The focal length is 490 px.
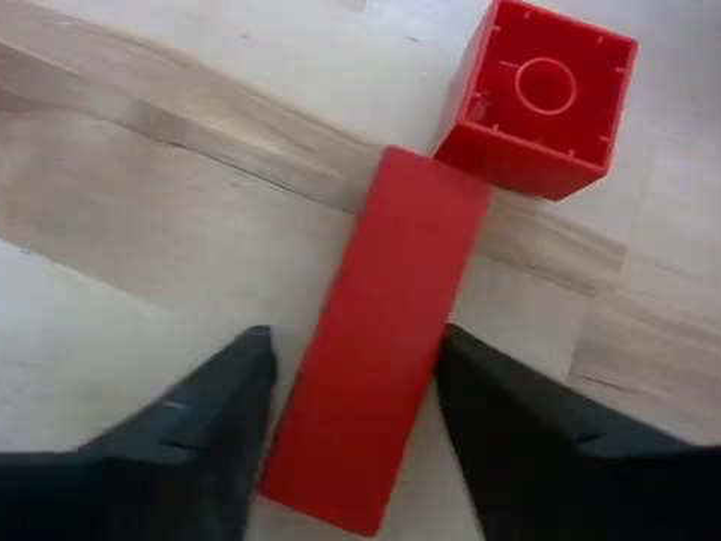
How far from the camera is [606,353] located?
0.11 meters

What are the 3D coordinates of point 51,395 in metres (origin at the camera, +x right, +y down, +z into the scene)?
(-0.058, 0.024, 0.087)

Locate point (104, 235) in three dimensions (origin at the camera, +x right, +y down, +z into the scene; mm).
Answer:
(-51, -7, 93)

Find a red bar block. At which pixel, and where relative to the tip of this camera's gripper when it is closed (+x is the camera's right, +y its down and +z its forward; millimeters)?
(380, 301), offset (3, -13, -25)

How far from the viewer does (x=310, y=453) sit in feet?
0.26

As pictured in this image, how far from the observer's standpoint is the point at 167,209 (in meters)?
0.10

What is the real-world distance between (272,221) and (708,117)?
104 millimetres

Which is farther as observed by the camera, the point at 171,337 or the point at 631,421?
the point at 171,337

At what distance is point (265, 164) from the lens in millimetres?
100

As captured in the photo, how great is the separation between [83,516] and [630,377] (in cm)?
10.7

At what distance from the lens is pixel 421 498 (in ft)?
0.32

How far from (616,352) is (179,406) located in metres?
0.09

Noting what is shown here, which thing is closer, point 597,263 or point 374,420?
point 374,420

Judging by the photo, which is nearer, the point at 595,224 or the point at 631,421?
the point at 631,421

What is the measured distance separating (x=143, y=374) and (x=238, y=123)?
54mm

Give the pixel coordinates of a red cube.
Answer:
(536, 98)

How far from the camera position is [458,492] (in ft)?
0.32

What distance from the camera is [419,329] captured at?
8.5 centimetres

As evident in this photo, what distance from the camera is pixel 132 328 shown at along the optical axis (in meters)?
0.09
